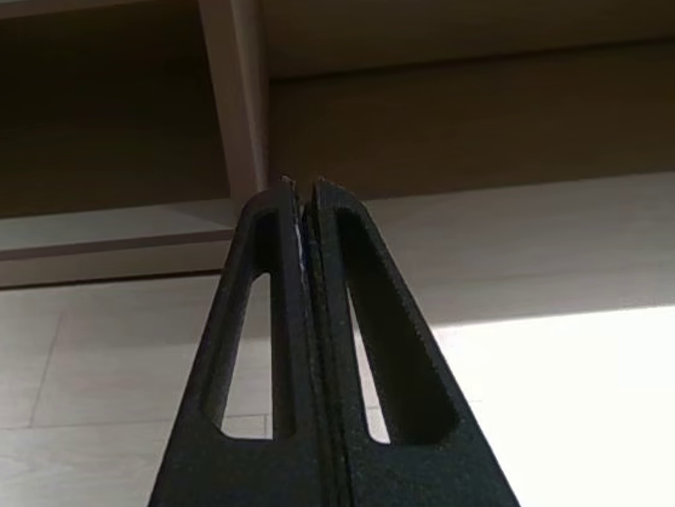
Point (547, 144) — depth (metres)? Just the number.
1.270
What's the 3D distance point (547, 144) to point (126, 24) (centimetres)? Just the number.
73.5
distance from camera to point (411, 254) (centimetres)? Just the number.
110.5
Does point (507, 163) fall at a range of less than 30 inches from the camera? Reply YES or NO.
NO
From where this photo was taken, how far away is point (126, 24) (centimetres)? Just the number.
134.6
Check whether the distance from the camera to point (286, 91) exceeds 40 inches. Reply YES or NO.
YES
